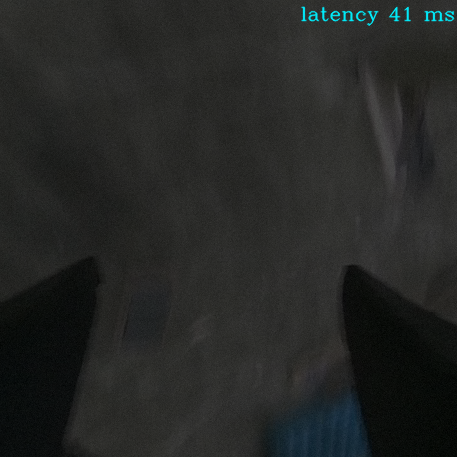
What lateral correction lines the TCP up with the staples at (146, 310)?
left by 2.1in
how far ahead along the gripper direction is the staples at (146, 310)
2.8in
